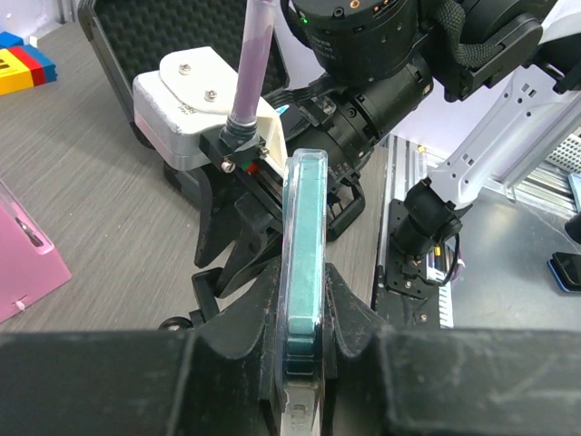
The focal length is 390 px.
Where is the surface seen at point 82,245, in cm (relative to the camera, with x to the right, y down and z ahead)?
(-26.9, 3.6, 51.5)

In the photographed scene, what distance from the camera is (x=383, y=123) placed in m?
0.241

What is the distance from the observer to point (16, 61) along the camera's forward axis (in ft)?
2.121

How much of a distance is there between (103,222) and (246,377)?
0.555 m

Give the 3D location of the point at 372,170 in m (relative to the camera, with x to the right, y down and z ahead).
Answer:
(0.165, -0.095, 0.783)

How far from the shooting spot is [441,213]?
551mm

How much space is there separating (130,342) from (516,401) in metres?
0.032

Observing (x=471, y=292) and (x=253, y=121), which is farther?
(x=471, y=292)

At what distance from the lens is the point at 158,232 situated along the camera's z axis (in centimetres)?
55.8

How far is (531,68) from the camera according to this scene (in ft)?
1.389

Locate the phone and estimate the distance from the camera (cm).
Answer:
(302,218), 10.4 cm

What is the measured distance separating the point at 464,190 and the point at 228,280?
0.375 meters

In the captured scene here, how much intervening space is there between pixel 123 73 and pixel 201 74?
0.454m

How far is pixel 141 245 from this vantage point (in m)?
0.538

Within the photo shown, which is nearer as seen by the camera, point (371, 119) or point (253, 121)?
point (253, 121)

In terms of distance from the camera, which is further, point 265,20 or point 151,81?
point 151,81

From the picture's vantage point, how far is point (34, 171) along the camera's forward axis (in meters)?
0.566

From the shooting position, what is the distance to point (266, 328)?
8.5 cm
